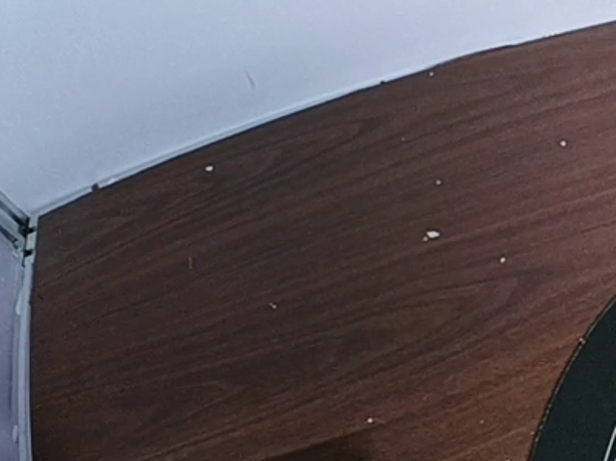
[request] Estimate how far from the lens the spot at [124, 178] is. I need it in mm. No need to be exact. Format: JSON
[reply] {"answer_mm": 498}
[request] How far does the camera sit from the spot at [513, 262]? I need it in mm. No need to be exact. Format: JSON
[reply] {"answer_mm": 344}
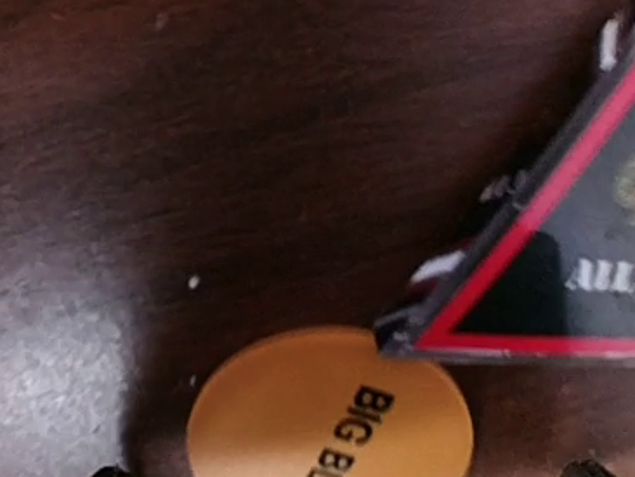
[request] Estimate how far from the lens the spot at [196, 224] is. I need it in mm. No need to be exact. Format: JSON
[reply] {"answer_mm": 84}
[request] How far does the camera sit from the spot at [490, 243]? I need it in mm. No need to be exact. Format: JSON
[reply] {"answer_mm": 75}
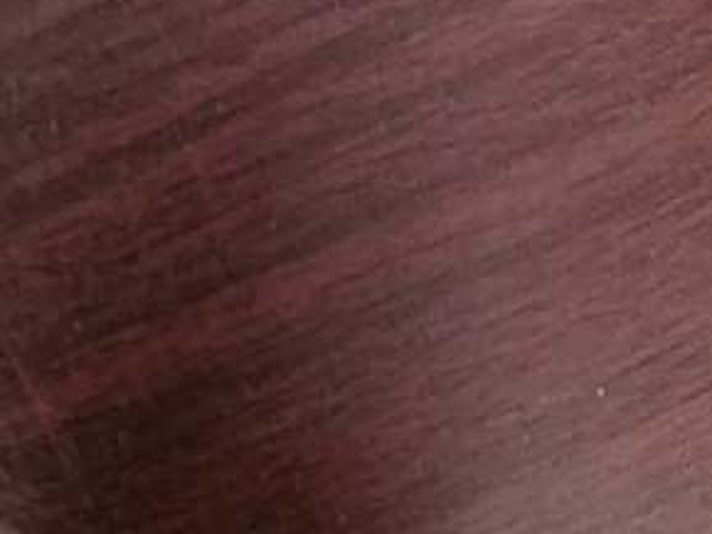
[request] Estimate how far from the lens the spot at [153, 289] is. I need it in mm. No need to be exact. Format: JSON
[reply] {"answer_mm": 85}
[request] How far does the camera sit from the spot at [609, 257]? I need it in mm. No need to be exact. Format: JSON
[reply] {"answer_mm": 95}
